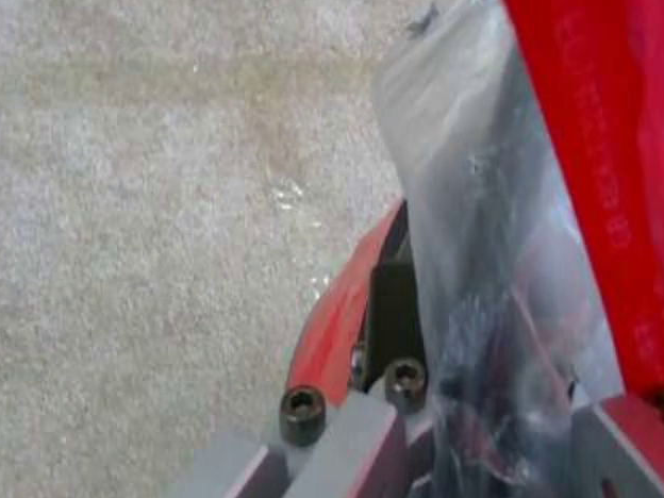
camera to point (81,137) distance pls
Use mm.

473 millimetres

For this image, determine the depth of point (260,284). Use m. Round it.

0.47 metres

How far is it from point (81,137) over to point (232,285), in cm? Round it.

16 centimetres

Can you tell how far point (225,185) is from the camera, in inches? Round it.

20 inches

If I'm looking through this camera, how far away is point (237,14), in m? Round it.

0.60 metres

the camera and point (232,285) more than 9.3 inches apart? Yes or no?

yes

